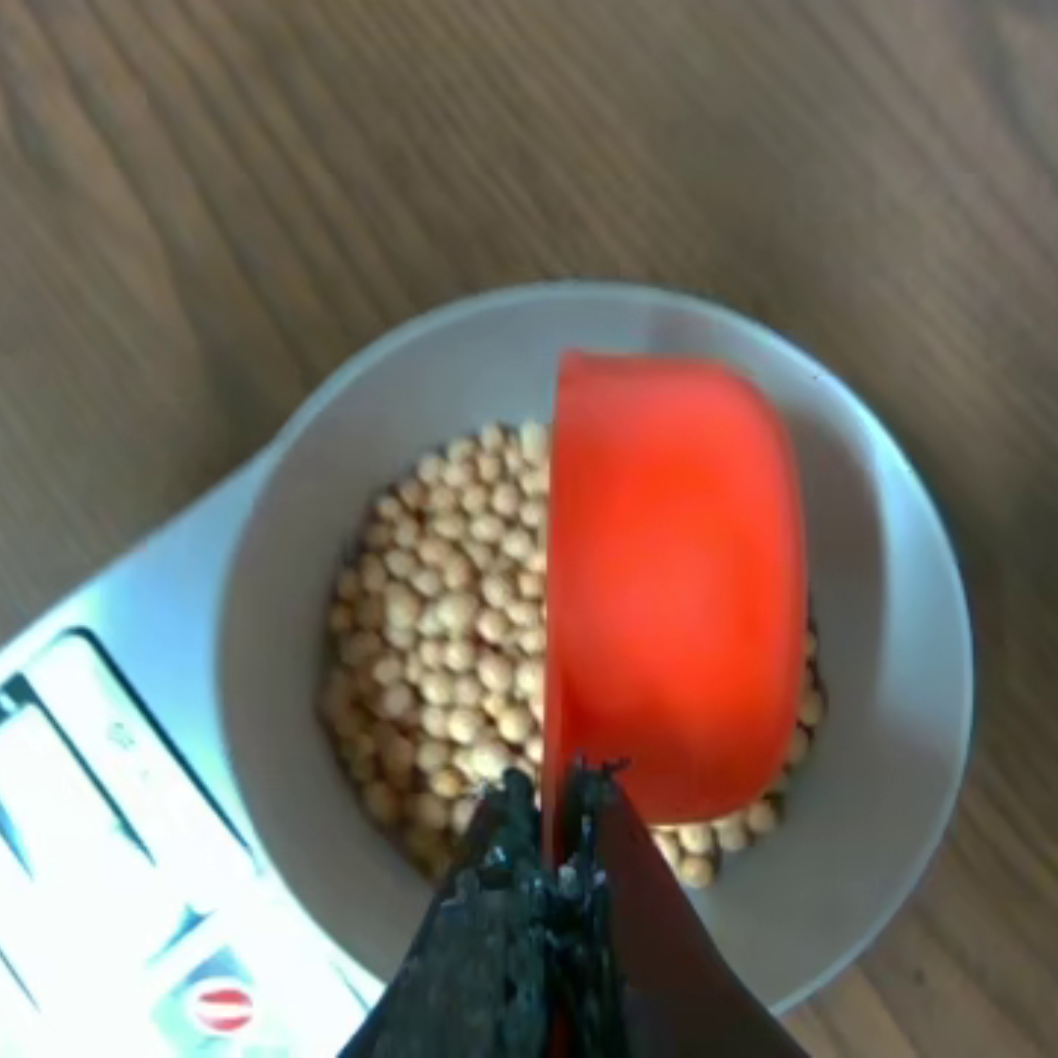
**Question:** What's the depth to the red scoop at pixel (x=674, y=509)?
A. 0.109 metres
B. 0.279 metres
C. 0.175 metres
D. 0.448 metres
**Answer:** A. 0.109 metres

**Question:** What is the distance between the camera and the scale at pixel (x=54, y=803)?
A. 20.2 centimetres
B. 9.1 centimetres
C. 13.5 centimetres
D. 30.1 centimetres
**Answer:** A. 20.2 centimetres

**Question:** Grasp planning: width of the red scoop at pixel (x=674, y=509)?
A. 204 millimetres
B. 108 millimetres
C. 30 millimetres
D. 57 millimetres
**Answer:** C. 30 millimetres

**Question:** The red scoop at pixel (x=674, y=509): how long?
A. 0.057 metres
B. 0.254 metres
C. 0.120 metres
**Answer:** A. 0.057 metres

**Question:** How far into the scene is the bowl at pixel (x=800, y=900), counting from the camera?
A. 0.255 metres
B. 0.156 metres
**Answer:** B. 0.156 metres

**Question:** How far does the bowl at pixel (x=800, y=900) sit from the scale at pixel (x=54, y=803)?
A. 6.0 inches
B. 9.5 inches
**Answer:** A. 6.0 inches

